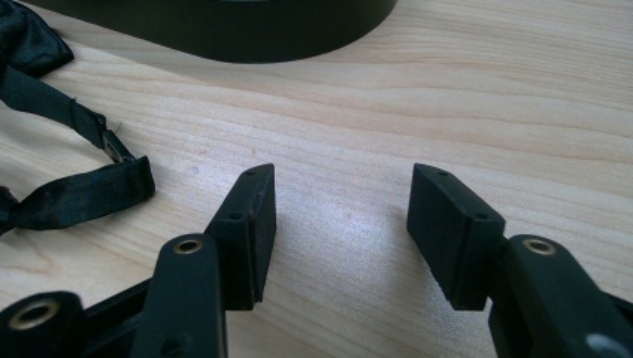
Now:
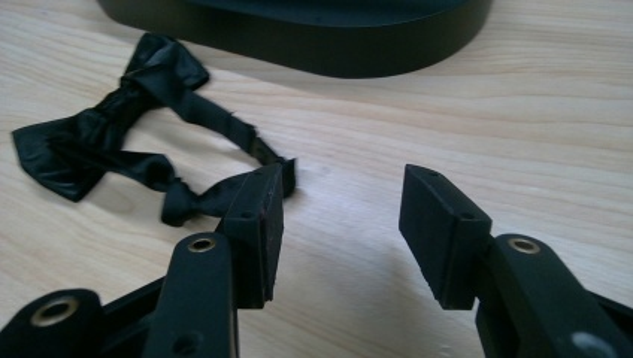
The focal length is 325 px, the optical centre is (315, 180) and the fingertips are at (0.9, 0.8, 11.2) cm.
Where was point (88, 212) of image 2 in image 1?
out of view
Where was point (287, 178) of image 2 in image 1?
[144, 180]
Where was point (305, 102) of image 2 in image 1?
[184, 88]
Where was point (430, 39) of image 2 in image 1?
[333, 21]
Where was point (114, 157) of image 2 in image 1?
out of view
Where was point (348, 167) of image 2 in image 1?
[221, 166]
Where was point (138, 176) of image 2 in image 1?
out of view
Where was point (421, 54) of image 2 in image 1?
[322, 38]
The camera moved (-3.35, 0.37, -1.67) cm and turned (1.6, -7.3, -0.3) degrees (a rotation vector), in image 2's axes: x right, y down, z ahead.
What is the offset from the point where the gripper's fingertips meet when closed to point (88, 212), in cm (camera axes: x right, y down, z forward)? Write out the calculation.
Same point in image 1: out of view, so can't triangulate
Depth by eye: about 14.3 cm
Right of the camera = (x - centre x) * depth / focal length = (88 - 315) * 14.3 / 325 = -10.0 cm
Down from the camera = (y - centre y) * depth / focal length = (212 - 180) * 14.3 / 325 = 1.4 cm
From the fingertips = (right, down, depth) - fingertips = (-10.0, 1.4, 14.3) - (0.9, 0.8, 11.2) = (-10.9, 0.6, 3.1) cm
Between the fingers? no
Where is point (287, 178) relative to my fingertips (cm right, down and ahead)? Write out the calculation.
Same point in image 1: (144, 180)
Lens distortion: small
With the camera's turn undone = (144, 180) rotated by (-1.6, 7.3, 0.3) degrees = (194, 188)
Parallax in x = 194 - 287 = -93 px
Pixels from centre = 194 - 315 = -121 px
Depth = (focal length * move right - pixels from centre * move ahead) / parallax = (325 * (-3.35) - (-121) * (-1.67)) / (-93) = (-1088.75 - 202.07) / (-93) = -1290.82 / (-93) = 13.9 cm
Right of the camera = (x - centre x) * depth / focal length = (287 - 315) * 13.9 / 325 = -1.2 cm
Down from the camera = (y - centre y) * depth / focal length = (178 - 180) * 13.9 / 325 = -0.1 cm
From the fingertips = (right, down, depth) - fingertips = (-1.2, -0.1, 13.9) - (0.9, 0.8, 11.2) = (-2.1, -0.9, 2.7) cm
Between the fingers? no
